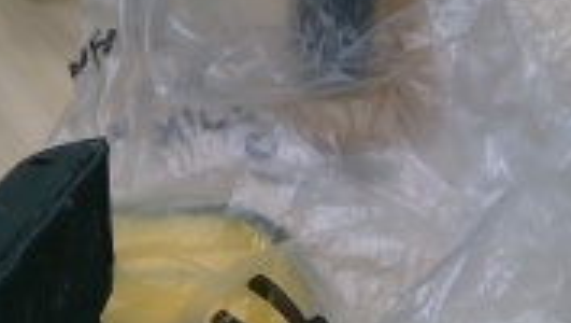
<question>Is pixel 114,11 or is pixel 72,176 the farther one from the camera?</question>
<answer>pixel 114,11</answer>
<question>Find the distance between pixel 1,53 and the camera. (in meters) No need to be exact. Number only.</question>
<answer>0.36</answer>
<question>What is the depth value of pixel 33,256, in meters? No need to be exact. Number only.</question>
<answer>0.07</answer>
